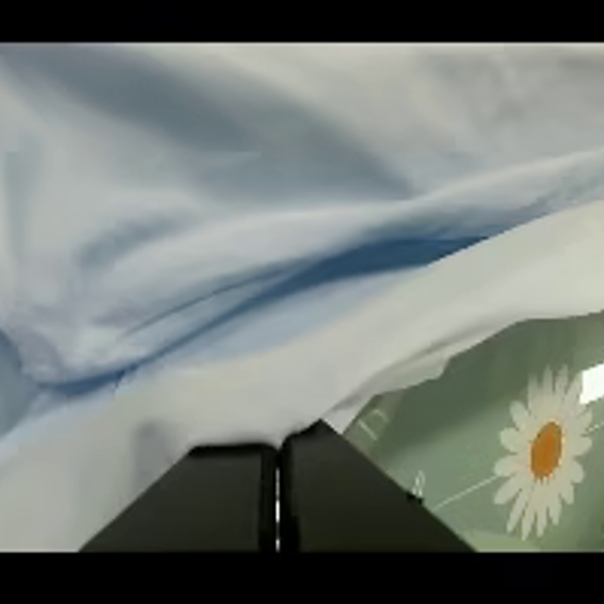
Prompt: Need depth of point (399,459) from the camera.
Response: Roughly 399 mm.

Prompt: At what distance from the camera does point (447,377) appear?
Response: I'd say 419 mm.

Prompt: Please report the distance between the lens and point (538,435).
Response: Depth: 488 mm.

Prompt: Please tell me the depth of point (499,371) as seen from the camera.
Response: About 451 mm.

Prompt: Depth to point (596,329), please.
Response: Somewhere near 520 mm.

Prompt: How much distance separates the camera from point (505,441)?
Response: The depth is 463 mm.

